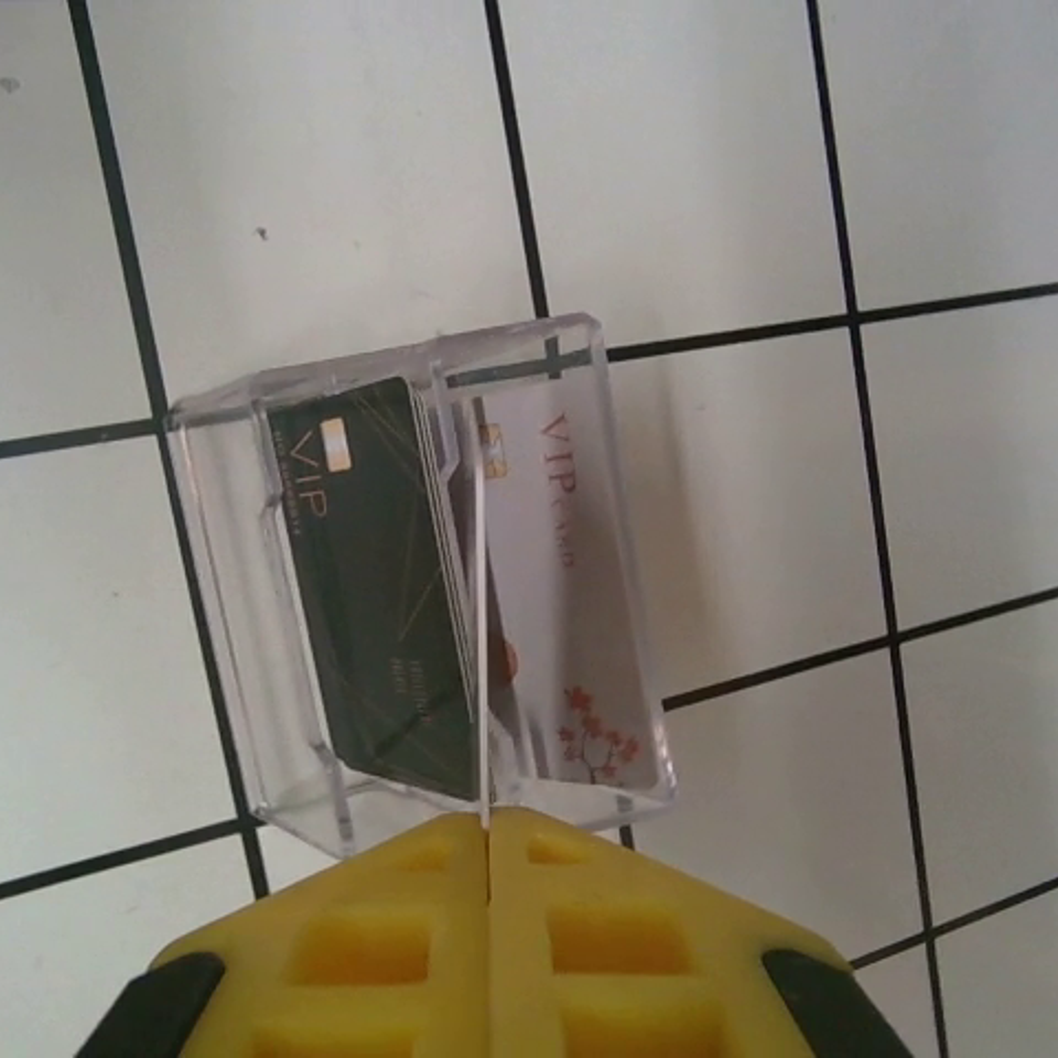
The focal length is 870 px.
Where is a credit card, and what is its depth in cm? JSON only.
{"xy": [362, 505], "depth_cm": 18.4}
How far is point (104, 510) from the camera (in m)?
0.20
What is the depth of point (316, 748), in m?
0.22
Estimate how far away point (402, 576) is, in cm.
18.0
